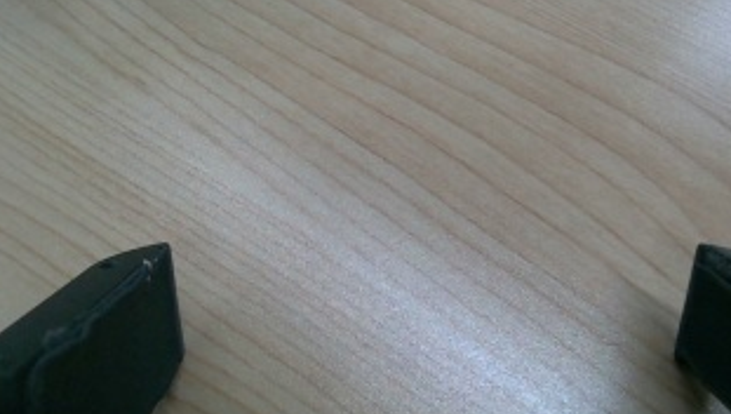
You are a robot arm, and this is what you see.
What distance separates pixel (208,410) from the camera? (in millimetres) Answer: 92 mm
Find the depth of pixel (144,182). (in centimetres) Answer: 11.6 cm
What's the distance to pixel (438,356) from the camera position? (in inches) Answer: 3.7 in
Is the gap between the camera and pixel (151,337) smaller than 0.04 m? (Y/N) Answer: N
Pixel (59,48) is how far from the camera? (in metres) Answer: 0.138 m
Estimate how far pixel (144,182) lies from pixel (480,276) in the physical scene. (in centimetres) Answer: 7.7 cm
